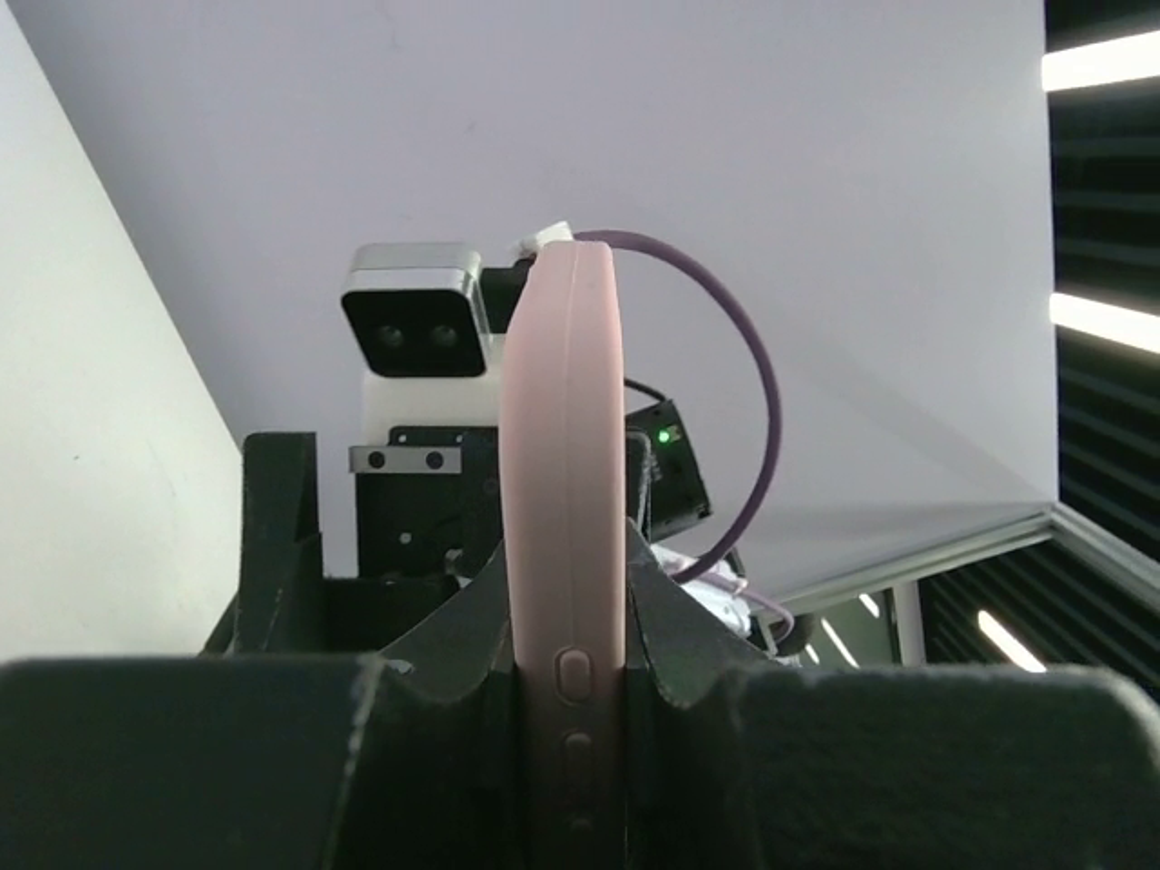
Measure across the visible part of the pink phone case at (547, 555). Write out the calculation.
Physical span ≈ 1.3 cm
Edge pixels: (506, 556), (623, 554)
Apparent span = √((623 − 506)² + (556 − 554)²) = 117 px
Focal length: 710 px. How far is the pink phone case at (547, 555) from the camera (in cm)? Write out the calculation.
Distance = focal length × physical span ÷ apparent span = 710 × 1.3 ÷ 117 = 7.9 cm
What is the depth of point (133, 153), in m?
0.671
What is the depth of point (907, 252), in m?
0.776
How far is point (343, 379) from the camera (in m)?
0.779
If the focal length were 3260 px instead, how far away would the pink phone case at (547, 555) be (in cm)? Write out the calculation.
Distance = focal length × physical span ÷ apparent span = 3260 × 1.3 ÷ 117 = 36.2 cm
